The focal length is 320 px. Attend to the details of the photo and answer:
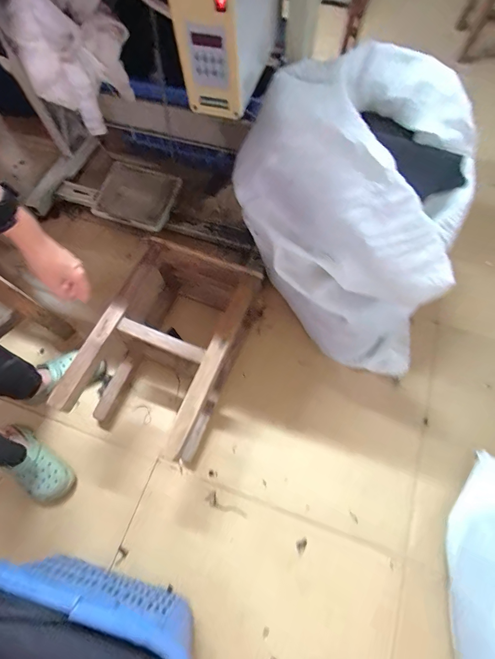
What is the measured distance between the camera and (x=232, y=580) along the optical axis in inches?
26.56

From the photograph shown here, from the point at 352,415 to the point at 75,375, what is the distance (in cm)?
66.2

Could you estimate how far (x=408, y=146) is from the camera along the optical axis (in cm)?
59.4

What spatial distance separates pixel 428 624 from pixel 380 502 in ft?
0.752

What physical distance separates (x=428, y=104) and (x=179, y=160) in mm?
812

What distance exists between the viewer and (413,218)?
0.493 meters

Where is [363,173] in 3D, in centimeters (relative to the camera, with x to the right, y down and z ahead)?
(18.5, -25.0, 51.3)

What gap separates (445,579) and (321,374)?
1.655 ft

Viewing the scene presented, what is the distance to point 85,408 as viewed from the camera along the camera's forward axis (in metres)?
0.810

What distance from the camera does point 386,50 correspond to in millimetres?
546

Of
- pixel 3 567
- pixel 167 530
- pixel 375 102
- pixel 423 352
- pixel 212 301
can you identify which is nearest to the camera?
pixel 3 567

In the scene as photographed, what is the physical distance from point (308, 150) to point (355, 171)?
89 mm

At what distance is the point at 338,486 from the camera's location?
74.3 centimetres

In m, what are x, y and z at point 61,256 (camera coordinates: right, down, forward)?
(-0.277, -0.108, 0.476)

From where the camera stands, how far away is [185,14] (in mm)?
420

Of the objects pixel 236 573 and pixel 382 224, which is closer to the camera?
pixel 382 224

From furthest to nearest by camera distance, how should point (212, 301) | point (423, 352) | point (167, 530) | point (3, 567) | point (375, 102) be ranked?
1. point (423, 352)
2. point (212, 301)
3. point (167, 530)
4. point (375, 102)
5. point (3, 567)

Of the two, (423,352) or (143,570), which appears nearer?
(143,570)

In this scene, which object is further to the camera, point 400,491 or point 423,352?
point 423,352

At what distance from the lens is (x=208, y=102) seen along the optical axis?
520 mm

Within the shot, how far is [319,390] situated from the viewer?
2.831ft

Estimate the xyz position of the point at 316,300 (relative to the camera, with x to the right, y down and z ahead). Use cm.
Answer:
(14.6, -6.0, 67.5)

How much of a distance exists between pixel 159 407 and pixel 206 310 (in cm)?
28.6
